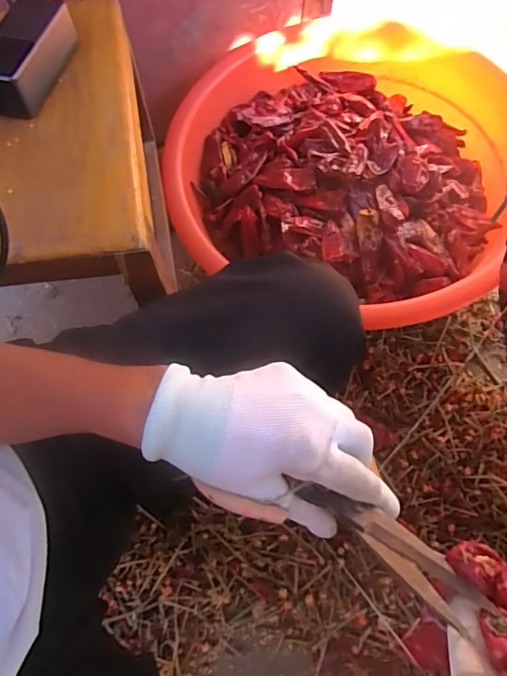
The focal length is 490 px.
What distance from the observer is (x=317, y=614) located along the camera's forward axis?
2.241ft

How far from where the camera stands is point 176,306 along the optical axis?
0.43 meters

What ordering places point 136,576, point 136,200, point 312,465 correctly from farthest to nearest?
point 136,576
point 136,200
point 312,465

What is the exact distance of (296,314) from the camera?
379mm

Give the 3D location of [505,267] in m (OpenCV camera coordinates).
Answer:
(0.320, -0.090, 0.603)

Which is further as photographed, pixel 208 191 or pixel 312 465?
pixel 208 191

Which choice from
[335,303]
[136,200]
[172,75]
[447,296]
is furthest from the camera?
[172,75]

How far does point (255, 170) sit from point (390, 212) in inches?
9.19

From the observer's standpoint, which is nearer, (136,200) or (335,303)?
(335,303)

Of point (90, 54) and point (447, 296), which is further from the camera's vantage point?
point (447, 296)

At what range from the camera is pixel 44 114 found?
1.610 feet

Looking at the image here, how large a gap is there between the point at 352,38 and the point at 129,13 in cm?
37.4

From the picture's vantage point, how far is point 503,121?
856mm

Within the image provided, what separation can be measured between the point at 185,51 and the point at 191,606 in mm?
879

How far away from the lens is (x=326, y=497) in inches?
11.54

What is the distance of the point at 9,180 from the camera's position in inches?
18.21

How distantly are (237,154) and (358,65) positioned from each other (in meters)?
0.30

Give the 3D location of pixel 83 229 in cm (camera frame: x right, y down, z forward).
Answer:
(-15.2, -9.9, 44.2)

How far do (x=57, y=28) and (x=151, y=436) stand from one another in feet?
1.45

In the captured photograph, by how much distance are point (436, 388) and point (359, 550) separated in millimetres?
270

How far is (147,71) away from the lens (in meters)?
0.86

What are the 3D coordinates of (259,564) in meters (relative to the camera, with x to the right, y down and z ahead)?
(0.009, 0.302, 0.676)

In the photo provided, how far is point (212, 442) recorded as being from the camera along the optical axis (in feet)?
0.93
